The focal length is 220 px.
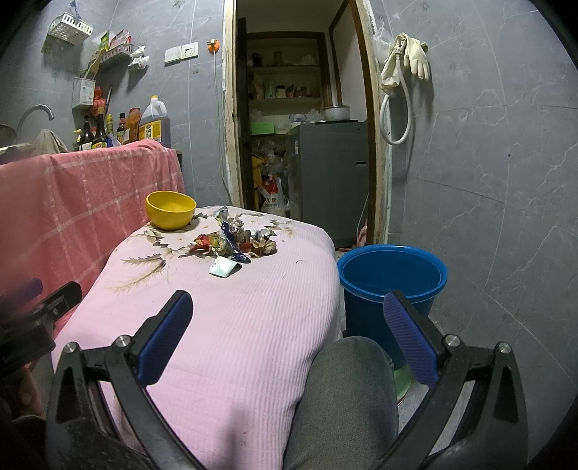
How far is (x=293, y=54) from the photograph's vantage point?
1778mm

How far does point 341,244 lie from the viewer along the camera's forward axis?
148.6cm

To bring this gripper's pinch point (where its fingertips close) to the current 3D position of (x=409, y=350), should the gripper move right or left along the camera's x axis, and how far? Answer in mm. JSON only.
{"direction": "right", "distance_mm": 53}

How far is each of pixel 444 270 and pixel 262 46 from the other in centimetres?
248.8

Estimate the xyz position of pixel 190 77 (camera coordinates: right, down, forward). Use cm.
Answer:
(-42.7, -68.8, 75.9)

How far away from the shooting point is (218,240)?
42.4 centimetres

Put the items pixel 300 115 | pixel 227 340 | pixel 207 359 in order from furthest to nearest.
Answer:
pixel 300 115 → pixel 227 340 → pixel 207 359

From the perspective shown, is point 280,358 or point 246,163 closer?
point 280,358

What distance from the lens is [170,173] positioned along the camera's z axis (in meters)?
0.72

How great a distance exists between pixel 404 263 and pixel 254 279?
427 mm

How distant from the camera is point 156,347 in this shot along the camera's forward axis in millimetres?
68

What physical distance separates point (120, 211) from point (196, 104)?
0.63m

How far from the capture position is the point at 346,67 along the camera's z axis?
4.805ft

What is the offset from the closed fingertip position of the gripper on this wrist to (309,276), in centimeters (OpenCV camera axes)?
(3.9, 4.1, 23.5)

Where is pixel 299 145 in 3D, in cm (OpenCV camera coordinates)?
(8.6, -50.3, 125.1)

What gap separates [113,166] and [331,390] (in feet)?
1.97

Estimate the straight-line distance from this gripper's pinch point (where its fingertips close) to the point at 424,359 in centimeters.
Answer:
8.6

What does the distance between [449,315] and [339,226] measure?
2.977ft

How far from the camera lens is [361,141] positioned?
4.203ft

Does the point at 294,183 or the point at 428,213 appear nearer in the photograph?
the point at 428,213

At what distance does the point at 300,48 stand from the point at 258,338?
99.99 inches

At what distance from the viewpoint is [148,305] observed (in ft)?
0.82

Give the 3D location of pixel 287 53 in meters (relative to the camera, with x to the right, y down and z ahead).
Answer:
(0.028, -1.833, 1.769)

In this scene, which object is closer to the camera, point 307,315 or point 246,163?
point 307,315

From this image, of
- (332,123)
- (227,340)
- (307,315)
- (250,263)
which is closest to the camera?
(227,340)

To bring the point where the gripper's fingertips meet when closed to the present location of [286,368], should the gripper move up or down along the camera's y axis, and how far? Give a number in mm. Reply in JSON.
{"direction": "down", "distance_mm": 104}

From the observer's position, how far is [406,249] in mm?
542
